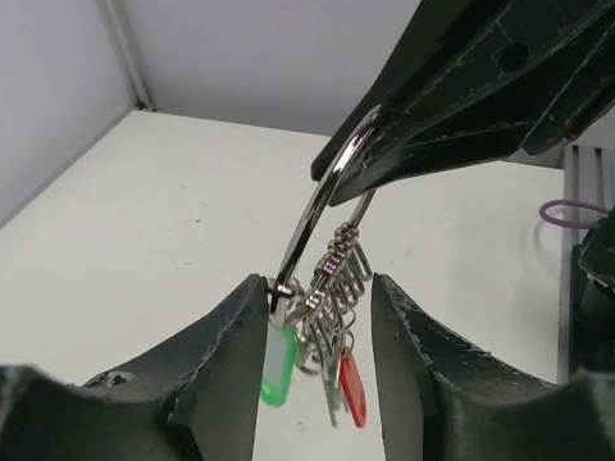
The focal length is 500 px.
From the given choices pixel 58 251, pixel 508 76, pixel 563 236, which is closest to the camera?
pixel 508 76

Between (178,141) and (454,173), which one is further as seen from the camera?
(178,141)

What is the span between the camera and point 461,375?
76 mm

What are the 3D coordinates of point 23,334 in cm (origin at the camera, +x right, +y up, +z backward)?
(-31.1, -11.4, -55.6)

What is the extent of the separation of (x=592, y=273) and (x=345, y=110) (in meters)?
0.484

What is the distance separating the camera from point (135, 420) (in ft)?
0.154

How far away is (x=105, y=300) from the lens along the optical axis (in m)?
0.580

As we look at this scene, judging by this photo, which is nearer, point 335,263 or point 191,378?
point 191,378

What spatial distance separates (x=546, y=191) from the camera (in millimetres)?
642

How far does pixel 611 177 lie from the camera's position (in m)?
0.645

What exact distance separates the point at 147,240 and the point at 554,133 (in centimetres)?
55.2

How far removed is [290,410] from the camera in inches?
18.26

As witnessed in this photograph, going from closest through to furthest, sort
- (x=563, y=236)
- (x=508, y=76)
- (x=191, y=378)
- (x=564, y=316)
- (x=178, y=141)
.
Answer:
(x=191, y=378) < (x=508, y=76) < (x=564, y=316) < (x=563, y=236) < (x=178, y=141)

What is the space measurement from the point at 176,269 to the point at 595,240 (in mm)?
444

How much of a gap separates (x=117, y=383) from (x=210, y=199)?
63.3cm

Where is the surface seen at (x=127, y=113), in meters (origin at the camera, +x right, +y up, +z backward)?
(-0.326, 0.213, -0.914)

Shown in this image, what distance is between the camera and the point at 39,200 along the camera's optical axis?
0.727 m

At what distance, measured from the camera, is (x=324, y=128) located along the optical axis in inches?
33.24

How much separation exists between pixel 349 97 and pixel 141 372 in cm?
75.1

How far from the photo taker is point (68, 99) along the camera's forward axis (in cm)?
79.3

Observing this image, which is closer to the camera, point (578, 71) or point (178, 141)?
point (578, 71)

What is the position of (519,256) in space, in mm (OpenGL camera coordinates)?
(243, -30, -567)

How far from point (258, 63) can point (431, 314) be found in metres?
0.499
